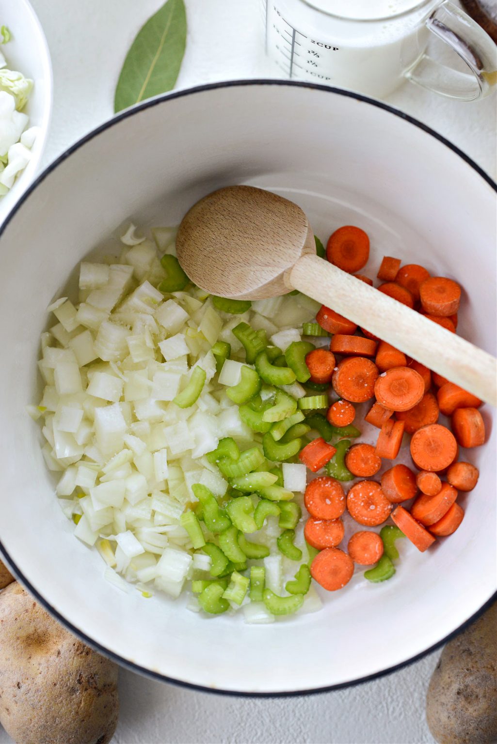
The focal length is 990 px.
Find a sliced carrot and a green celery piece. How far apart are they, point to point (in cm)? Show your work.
Sliced carrot: pixel (348, 248), depth ≈ 46.9 cm
Green celery piece: pixel (211, 509), depth ≈ 44.9 cm
Gap across the image ≈ 13.7 cm
Depth gap = 46.9 − 44.9 = 2.0 cm
Straight-line distance = √(gap across the image² + depth gap²) = √(13.7² + 2.0²) = 13.8 cm
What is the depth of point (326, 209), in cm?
47.6
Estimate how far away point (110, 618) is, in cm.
42.9
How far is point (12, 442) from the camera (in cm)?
43.1
